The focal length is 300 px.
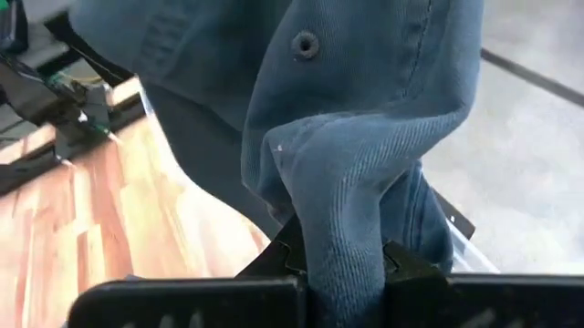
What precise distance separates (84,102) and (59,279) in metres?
0.384

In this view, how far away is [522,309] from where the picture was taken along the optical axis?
36 mm

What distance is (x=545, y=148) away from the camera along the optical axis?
1.238 metres

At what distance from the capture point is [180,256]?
0.433 meters

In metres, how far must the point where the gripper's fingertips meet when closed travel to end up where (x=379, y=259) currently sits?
0.046

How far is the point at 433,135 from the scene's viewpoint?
79 mm

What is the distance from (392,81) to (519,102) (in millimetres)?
1687

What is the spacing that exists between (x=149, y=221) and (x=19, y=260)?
0.816 feet

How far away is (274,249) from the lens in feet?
0.229

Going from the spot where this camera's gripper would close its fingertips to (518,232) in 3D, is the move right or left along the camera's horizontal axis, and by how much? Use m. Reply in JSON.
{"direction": "right", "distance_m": 0.805}

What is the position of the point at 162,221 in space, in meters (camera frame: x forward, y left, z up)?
(0.478, 0.219, -0.094)

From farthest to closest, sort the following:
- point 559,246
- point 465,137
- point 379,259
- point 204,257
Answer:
point 465,137
point 559,246
point 204,257
point 379,259

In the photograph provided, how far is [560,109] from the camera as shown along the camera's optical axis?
1.324m

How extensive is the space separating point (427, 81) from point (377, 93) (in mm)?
17

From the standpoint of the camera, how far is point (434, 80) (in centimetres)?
8.8

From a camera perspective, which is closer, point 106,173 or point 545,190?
point 106,173

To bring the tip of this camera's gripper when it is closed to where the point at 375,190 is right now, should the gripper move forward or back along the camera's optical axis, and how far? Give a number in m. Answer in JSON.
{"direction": "back", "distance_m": 0.036}

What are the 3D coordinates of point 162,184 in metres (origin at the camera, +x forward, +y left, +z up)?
(0.527, 0.241, -0.037)

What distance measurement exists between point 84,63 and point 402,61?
1109mm

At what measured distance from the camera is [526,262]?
1.020 m

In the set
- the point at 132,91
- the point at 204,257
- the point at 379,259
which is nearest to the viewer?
the point at 379,259

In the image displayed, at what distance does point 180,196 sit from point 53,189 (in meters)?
0.314

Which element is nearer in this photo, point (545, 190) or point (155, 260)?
point (155, 260)

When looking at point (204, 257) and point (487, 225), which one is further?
point (487, 225)

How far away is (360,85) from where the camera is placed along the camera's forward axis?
0.104 metres

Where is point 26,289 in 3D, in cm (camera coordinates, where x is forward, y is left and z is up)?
(46.7, 43.2, -20.0)

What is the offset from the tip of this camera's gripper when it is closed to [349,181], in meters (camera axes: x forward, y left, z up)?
(-0.041, -0.001, 0.014)
